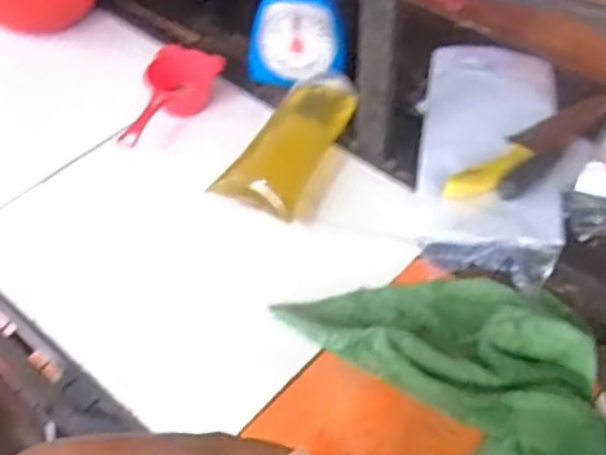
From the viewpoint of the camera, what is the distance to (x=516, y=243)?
2.586 feet

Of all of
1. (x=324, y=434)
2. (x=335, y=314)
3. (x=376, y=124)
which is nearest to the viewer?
(x=324, y=434)

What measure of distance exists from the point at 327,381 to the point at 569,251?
1.041 ft

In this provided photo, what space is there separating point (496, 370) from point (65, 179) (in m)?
0.525

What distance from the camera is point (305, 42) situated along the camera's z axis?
0.956m

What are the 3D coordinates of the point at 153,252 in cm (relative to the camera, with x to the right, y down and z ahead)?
(-16.2, 2.7, 80.8)

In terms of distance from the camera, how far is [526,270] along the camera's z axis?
0.770m

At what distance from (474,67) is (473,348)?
1.356 ft

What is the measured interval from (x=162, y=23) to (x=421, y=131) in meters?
0.427

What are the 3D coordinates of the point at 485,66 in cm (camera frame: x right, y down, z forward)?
(23.5, -20.8, 97.7)

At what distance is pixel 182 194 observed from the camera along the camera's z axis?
0.834 meters

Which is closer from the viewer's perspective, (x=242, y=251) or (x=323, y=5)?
(x=242, y=251)

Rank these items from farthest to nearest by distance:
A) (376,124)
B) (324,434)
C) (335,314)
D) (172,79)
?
(172,79) → (376,124) → (335,314) → (324,434)

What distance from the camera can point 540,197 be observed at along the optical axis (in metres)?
0.842

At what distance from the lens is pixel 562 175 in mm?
862

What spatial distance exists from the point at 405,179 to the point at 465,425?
336mm

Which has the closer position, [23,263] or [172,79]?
[23,263]

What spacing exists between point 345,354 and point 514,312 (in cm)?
16.7

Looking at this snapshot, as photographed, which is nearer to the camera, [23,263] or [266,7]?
[23,263]

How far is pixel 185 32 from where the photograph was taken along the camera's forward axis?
1.086 metres

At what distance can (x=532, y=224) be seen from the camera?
81.8 cm

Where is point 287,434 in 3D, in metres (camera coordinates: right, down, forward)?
(-0.014, 0.188, 0.682)

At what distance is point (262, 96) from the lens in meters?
1.023
